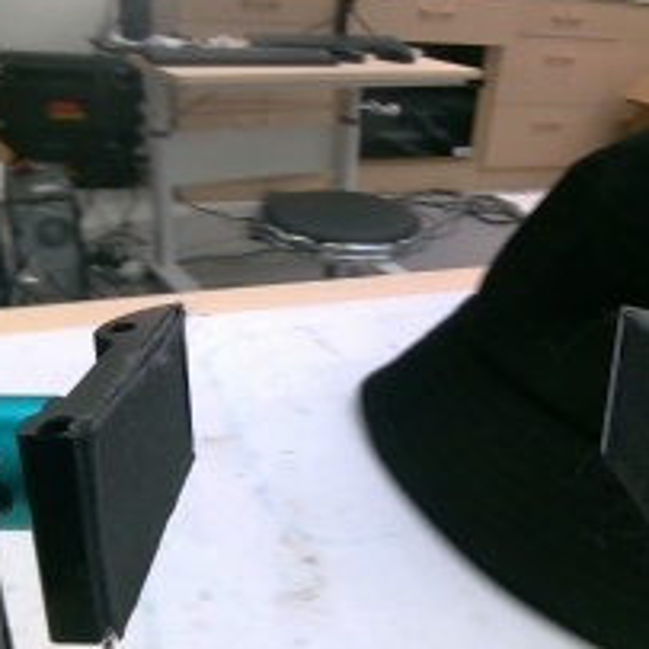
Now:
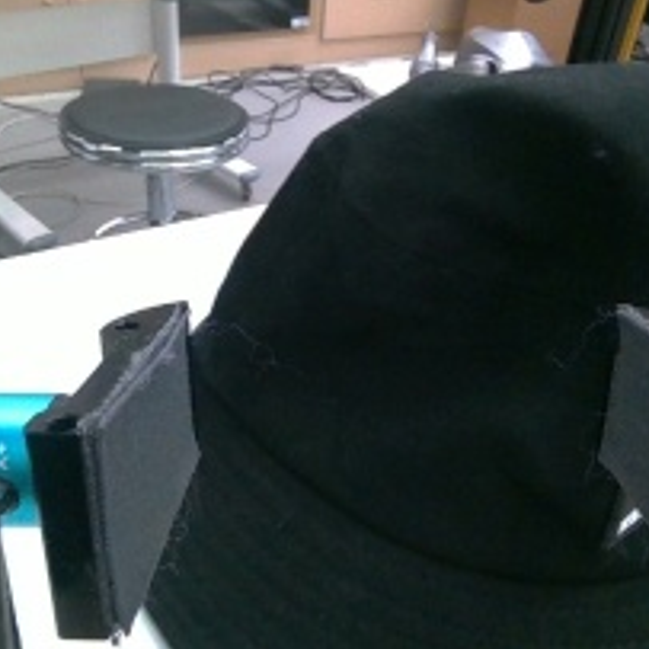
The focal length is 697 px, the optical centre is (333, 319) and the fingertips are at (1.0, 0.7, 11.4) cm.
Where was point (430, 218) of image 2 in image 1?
out of view
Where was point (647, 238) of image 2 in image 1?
out of view
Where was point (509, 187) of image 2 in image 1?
out of view
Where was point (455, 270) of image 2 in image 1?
out of view
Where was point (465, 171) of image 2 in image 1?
out of view
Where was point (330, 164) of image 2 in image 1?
[588, 178]
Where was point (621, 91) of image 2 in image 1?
out of view
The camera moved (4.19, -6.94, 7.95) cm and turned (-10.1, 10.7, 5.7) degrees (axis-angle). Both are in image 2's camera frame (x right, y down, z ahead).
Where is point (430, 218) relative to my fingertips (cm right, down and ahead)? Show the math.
Same point in image 1: out of view, so can't triangulate
Depth ≈ 18.9 cm
Right of the camera = (x - centre x) · depth / focal length = (430 - 333) · 18.9 / 697 = 2.6 cm
Down from the camera = (y - centre y) · depth / focal length = (218 - 319) · 18.9 / 697 = -2.7 cm
From the fingertips = (right, down, depth) - fingertips = (2.6, -2.7, 18.9) - (1.0, 0.7, 11.4) = (1.6, -3.4, 7.5) cm
Between the fingers? no
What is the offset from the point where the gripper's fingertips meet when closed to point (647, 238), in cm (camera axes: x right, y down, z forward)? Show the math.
Same point in image 1: out of view, so can't triangulate
Depth ≈ 16.9 cm
Right of the camera = (x - centre x) · depth / focal length = (647 - 333) · 16.9 / 697 = 7.6 cm
Down from the camera = (y - centre y) · depth / focal length = (238 - 319) · 16.9 / 697 = -2.0 cm
From the fingertips = (right, down, depth) - fingertips = (7.6, -2.0, 16.9) - (1.0, 0.7, 11.4) = (6.6, -2.7, 5.5) cm
Between the fingers? no
